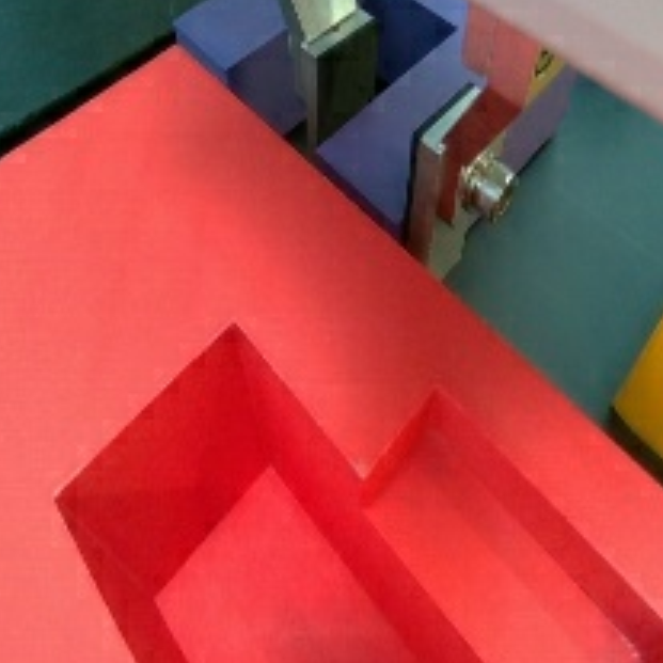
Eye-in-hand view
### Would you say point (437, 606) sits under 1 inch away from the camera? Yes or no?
No.

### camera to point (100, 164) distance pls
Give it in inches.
4 inches.

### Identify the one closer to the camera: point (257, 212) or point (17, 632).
Point (17, 632).

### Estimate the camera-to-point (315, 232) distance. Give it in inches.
4 inches.

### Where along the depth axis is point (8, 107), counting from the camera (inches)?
7 inches.

